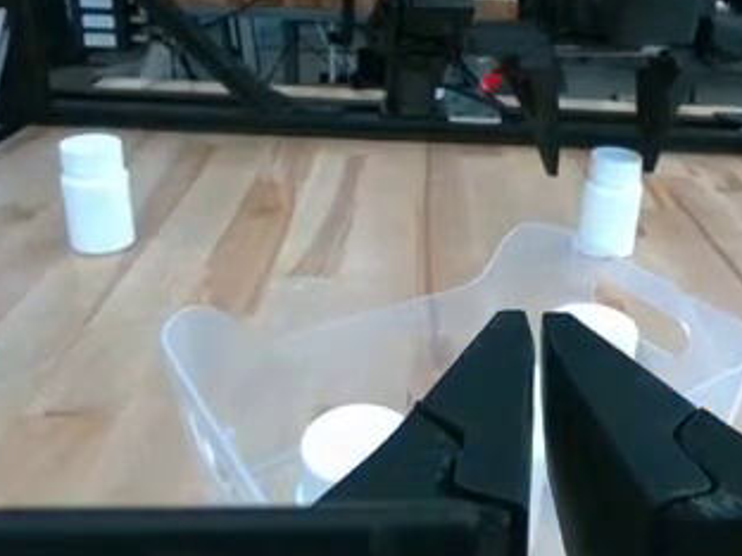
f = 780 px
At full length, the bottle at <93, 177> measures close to 7.8 centimetres.
